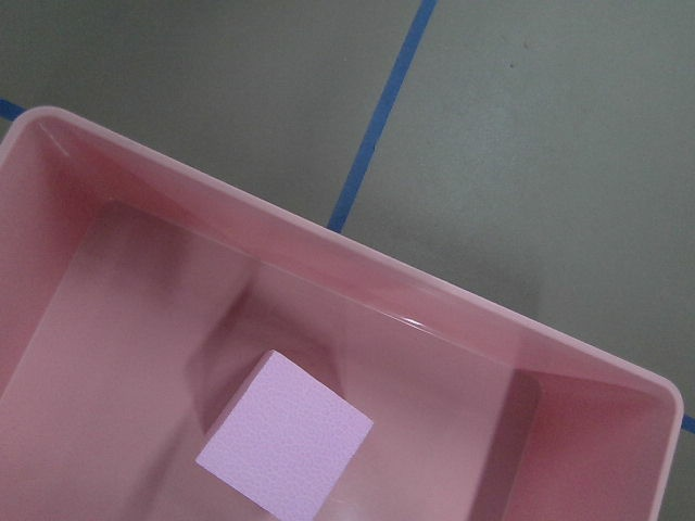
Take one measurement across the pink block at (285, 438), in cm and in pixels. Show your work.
Physical size ≈ 6.0 cm
Edges: (246, 495), (323, 385)
Size in the image = √((323 − 246)² + (495 − 385)²) = 134 px
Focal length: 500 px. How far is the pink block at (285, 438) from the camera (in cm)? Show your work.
Depth = focal length × physical size / size in the image = 500 × 6.0 / 134 = 22.4 cm
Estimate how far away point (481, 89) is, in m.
0.357
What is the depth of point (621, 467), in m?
0.258
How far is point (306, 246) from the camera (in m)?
0.243
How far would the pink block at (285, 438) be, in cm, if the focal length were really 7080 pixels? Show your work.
Depth = focal length × physical size / size in the image = 7080 × 6.0 / 134 = 317.0 cm
